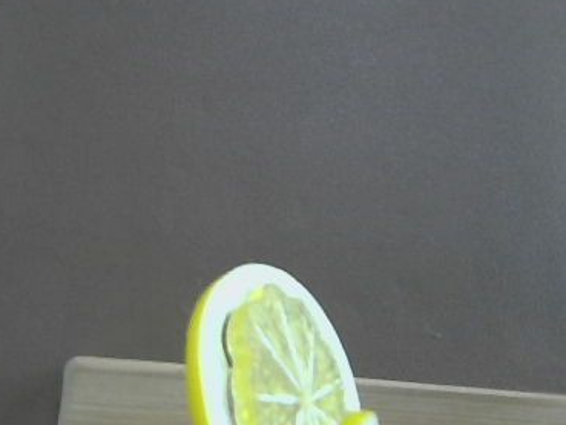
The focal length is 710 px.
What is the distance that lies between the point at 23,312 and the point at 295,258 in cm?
8.5

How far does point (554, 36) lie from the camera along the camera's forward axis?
256 millimetres

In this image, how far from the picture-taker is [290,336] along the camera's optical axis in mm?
173

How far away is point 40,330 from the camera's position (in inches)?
8.13

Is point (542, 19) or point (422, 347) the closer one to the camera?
point (422, 347)

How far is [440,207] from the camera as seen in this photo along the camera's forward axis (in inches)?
9.14

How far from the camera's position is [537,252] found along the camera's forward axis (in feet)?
0.757

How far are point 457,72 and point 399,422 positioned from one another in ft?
0.395

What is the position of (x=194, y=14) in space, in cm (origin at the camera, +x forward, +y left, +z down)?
(24.5, 3.1, -6.9)

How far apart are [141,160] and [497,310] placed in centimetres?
12.0

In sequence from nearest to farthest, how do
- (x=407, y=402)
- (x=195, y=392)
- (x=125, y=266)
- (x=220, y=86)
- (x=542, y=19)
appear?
(x=195, y=392) → (x=407, y=402) → (x=125, y=266) → (x=220, y=86) → (x=542, y=19)

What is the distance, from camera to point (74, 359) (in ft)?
0.621

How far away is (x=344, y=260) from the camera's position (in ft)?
0.733

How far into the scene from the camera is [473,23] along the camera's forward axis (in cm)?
25.4

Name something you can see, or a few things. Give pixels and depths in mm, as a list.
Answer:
- lemon slices [269, 407]: 153 mm

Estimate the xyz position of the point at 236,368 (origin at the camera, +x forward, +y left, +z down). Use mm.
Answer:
(157, 10, 35)

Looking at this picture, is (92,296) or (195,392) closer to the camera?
(195,392)
